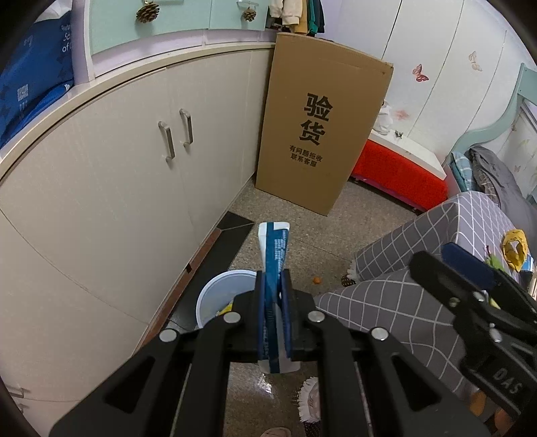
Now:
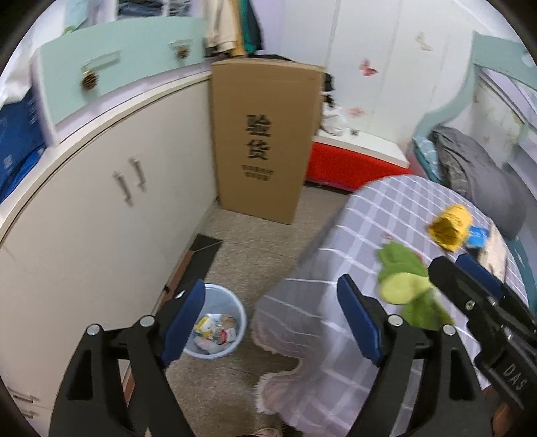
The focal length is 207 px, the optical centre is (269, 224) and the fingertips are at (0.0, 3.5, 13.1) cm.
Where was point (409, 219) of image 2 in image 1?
[491, 236]
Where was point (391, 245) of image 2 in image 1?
[491, 259]
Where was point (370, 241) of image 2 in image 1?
[479, 253]
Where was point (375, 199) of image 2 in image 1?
[470, 211]
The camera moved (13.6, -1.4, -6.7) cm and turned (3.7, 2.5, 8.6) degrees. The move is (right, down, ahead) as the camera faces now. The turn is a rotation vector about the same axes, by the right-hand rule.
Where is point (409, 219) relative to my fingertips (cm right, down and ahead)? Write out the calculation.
In image 1: (491, 236)
Lens distortion: too large to triangulate
Depth by eye ≈ 26.9 cm
Right of the camera ≈ 21.7 cm
Down from the camera ≈ -0.8 cm
Offset = (right, down, depth) − fingertips = (21.7, -0.8, 26.9) − (0.0, 3.5, 13.1) = (21.7, -4.3, 13.8) cm
Between the fingers? no
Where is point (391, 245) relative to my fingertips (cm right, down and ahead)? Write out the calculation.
In image 1: (491, 259)
Lens distortion: too large to triangulate
Depth by eye ≈ 21.9 cm
Right of the camera ≈ 14.7 cm
Down from the camera ≈ 2.5 cm
Offset = (right, down, depth) − fingertips = (14.7, 2.5, 21.9) − (0.0, 3.5, 13.1) = (14.7, -1.0, 8.8) cm
Between the fingers? no
